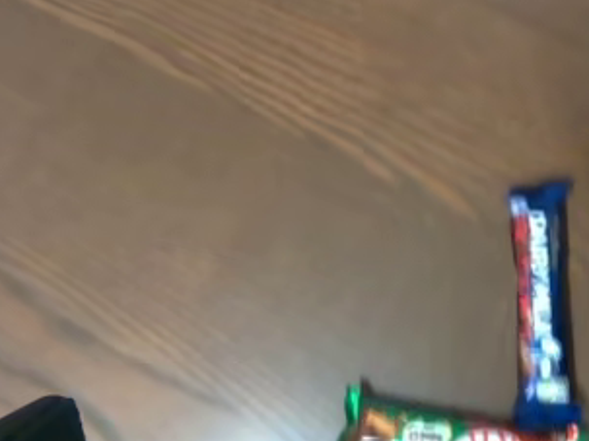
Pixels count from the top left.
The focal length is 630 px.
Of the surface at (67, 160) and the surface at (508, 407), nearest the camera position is the surface at (508, 407).
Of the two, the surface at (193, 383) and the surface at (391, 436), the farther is the surface at (193, 383).
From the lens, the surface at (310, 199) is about 43.4 cm away.
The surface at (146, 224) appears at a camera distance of 46.2 cm.
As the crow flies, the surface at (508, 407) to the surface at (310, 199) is 18.4 cm.
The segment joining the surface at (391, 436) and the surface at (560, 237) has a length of 15.7 cm.
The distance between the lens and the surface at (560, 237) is 37.3 cm.
